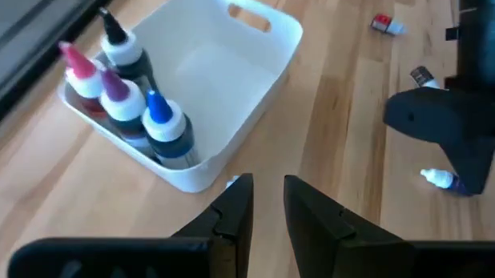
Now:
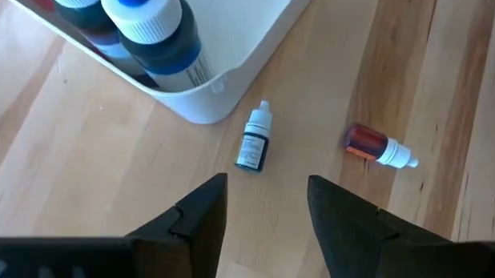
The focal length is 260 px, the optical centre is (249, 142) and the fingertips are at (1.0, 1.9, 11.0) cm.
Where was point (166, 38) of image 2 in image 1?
[175, 139]
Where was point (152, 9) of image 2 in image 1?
[171, 124]
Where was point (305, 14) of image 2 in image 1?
[264, 117]
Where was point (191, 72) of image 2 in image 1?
[187, 157]
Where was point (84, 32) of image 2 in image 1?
[121, 131]
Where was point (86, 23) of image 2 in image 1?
[125, 127]
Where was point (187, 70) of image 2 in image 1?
[184, 155]
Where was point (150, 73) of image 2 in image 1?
[160, 156]
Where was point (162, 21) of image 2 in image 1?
[175, 130]
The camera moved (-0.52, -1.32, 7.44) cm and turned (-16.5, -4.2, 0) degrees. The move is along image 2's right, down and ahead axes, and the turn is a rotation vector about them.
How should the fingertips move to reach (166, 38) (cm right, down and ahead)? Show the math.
Match in image 1: (175, 139)
Lens distortion: small
Corrected for the turn = (175, 139) rotated by (16.5, 4.2, 0) degrees = (192, 62)
Shift in x = 192 − 166 = 26 px
Pixels from centre = 192 − 249 = -57 px
Depth = (focal length × move right − pixels from centre × move ahead) ÷ shift = (260 × (-0.52) − (-57) × 7.44) ÷ 26 = (-135.2 − (-424.08)) ÷ 26 = 288.88 ÷ 26 = 11.1 cm
Right of the camera = (x − centre x) × depth ÷ focal length = (166 − 249) × 11.1 ÷ 260 = -3.5 cm
Down from the camera = (y − centre y) × depth ÷ focal length = (38 − 142) × 11.1 ÷ 260 = -4.4 cm
From the fingertips = (right, down, depth) − fingertips = (-3.5, -4.4, 11.1) − (1.0, 1.9, 11.0) = (-4.5, -6.3, 0.1) cm
Between the fingers? no
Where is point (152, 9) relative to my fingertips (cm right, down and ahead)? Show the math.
Match in image 1: (171, 124)
Lens distortion: small
Corrected for the turn = (171, 124) rotated by (16.5, 4.2, 0) degrees = (187, 46)
Shift in y = 46 − 9 = 37 px
Pixels from centre = 46 − 142 = -96 px
Depth = (focal length × move down − pixels from centre × move ahead) ÷ shift = (260 × (-1.32) − (-96) × 7.44) ÷ 37 = (-343.2 − (-714.24)) ÷ 37 = 371.04 ÷ 37 = 10.0 cm
Right of the camera = (x − centre x) × depth ÷ focal length = (152 − 249) × 10.0 ÷ 260 = -3.7 cm
Down from the camera = (y − centre y) × depth ÷ focal length = (9 − 142) × 10.0 ÷ 260 = -5.1 cm
From the fingertips = (right, down, depth) − fingertips = (-3.7, -5.1, 10.0) − (1.0, 1.9, 11.0) = (-4.7, -7.0, -1.0) cm
Between the fingers? no
